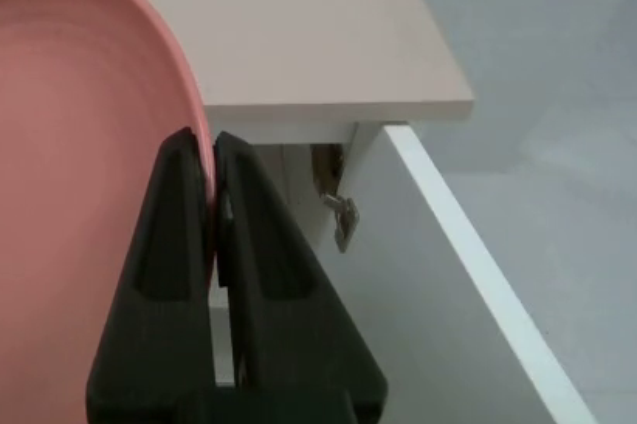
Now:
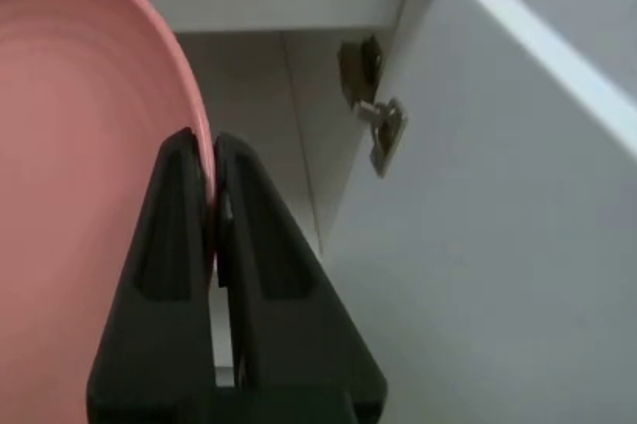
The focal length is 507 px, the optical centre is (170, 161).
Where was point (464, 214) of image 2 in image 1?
[395, 302]
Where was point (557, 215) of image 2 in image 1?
[445, 324]
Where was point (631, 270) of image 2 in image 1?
[480, 372]
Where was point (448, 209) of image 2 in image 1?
[385, 295]
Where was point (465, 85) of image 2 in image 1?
[394, 211]
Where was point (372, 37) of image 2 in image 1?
[335, 144]
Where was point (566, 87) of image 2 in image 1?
[449, 240]
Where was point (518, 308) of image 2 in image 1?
[426, 380]
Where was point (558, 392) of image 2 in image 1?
out of view
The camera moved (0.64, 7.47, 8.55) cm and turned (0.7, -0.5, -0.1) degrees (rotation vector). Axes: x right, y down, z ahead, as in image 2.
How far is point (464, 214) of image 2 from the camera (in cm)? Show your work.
In image 1: (395, 302)
Lens distortion: small
With the camera's turn undone = (395, 302) rotated by (-0.7, 0.5, 0.1) degrees = (401, 310)
Parallax in y = 310 - 214 = 96 px
Pixels from centre = 310 - 161 = 149 px
Depth = (focal length * move down - pixels from centre * move ahead) / parallax = (507 * 7.47 - 149 * 8.55) / 96 = (3787.29 - 1273.95) / 96 = 2513.34 / 96 = 26.2 cm
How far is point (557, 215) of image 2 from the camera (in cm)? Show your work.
In image 1: (445, 324)
Lens distortion: small
With the camera's turn undone = (445, 324) rotated by (-0.7, 0.5, 0.1) degrees = (452, 332)
Parallax in y = 332 - 215 = 117 px
Pixels from centre = 332 - 161 = 171 px
Depth = (focal length * move down - pixels from centre * move ahead) / parallax = (507 * 7.47 - 171 * 8.55) / 117 = (3787.29 - 1462.05) / 117 = 2325.24 / 117 = 19.9 cm
